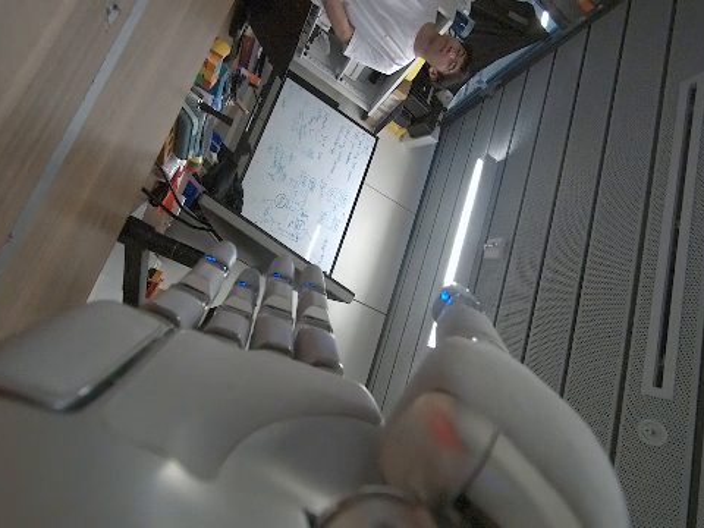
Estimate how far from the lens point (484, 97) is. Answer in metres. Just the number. 2.75
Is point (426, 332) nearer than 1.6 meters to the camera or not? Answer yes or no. no
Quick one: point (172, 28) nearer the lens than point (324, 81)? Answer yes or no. yes
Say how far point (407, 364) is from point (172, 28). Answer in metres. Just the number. 2.22
